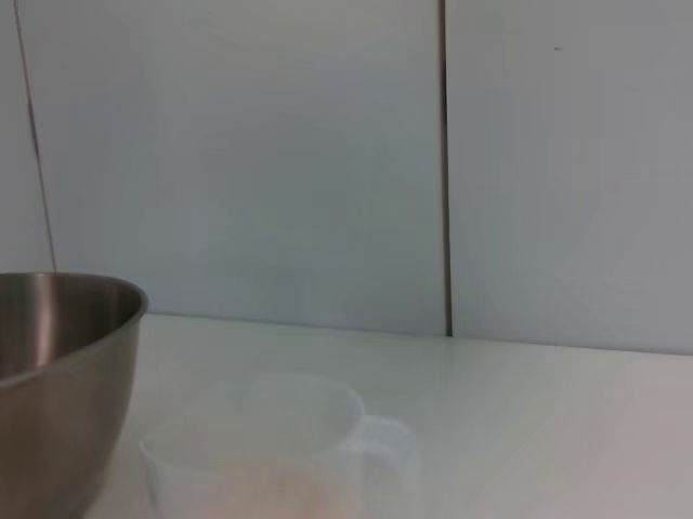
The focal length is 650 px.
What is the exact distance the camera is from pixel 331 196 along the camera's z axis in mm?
523

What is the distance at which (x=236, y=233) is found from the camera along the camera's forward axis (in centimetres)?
56.5

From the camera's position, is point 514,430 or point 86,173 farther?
point 86,173

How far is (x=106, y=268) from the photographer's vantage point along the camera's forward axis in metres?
0.629

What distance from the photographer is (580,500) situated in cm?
29.7

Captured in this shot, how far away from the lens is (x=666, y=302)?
455mm

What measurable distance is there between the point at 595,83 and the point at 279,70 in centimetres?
23.2

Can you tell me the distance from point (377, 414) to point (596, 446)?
0.397 feet

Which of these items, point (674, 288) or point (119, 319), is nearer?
point (119, 319)

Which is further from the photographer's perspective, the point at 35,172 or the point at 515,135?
the point at 35,172

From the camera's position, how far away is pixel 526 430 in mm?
364

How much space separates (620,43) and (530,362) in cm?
22.0

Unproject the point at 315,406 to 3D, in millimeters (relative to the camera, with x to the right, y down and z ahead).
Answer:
(-24, 90, 405)

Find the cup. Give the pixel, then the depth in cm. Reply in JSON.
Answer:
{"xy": [260, 453], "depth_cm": 34.9}

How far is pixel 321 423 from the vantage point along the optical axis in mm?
383

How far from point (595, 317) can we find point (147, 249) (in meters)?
0.389

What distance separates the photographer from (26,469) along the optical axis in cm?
24.5

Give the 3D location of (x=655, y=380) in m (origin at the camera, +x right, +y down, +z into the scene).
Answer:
(0.194, 0.077, 0.425)
